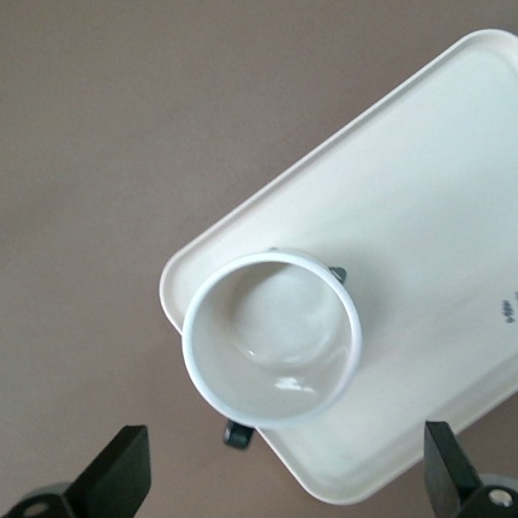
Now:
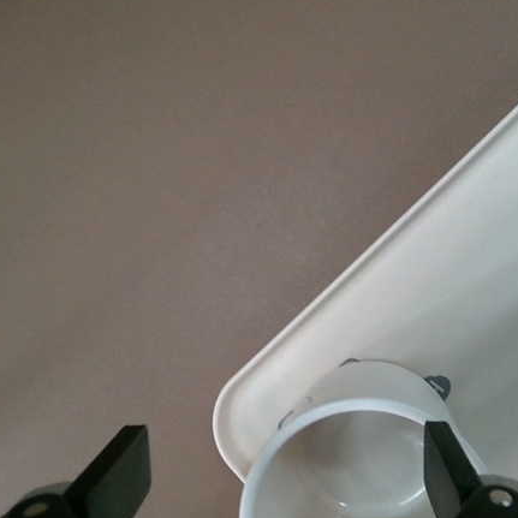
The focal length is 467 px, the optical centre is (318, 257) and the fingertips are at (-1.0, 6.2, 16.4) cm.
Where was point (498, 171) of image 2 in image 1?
[401, 117]
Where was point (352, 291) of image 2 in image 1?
[282, 195]
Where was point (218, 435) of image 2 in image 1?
[163, 296]
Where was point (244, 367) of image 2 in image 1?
[189, 244]
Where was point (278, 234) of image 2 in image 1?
[227, 144]
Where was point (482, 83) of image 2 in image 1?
[399, 48]
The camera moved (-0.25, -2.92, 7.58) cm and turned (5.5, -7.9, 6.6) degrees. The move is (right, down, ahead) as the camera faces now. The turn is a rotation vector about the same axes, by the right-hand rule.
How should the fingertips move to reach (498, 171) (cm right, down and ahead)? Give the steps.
In image 1: (401, 117)
Lens distortion: small
With the camera's turn undone = (401, 117) rotated by (-5.5, 7.9, -6.6) degrees = (452, 149)
Disparity in x = 452 − 498 = -46 px
Pixels from centre = 452 − 318 = 134 px
Depth = (focal length × move right − pixels from centre × move ahead) / disparity = (467 × (-0.25) − 134 × 7.58) / (-46) = (-116.75 − 1015.72) / (-46) = -1132.47 / (-46) = 24.6 cm
Right of the camera = (x − centre x) × depth / focal length = (498 − 318) × 24.6 / 467 = 9.5 cm
Down from the camera = (y − centre y) × depth / focal length = (171 − 257) × 24.6 / 467 = -4.5 cm
Offset = (right, down, depth) − fingertips = (9.5, -4.5, 24.6) − (-1.0, 6.2, 16.4) = (10.5, -10.7, 8.2) cm
Is that point where the fingertips would close? no
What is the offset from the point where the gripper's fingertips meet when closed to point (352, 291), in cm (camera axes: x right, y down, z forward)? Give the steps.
In image 1: (282, 195)
Lens distortion: small
With the camera's turn undone = (282, 195) rotated by (-5.5, 7.9, -6.6) degrees = (342, 241)
Disparity in y = 241 − 291 = -50 px
Pixels from centre = 241 − 257 = -16 px
Depth = (focal length × move down − pixels from centre × move ahead) / disparity = (467 × (-2.92) − (-16) × 7.58) / (-50) = (-1363.64 − (-121.28)) / (-50) = -1242.36 / (-50) = 24.8 cm
Right of the camera = (x − centre x) × depth / focal length = (352 − 318) × 24.8 / 467 = 1.8 cm
Down from the camera = (y − centre y) × depth / focal length = (291 − 257) × 24.8 / 467 = 1.8 cm
Offset = (right, down, depth) − fingertips = (1.8, 1.8, 24.8) − (-1.0, 6.2, 16.4) = (2.8, -4.4, 8.4) cm
Is that point where the fingertips would close? no
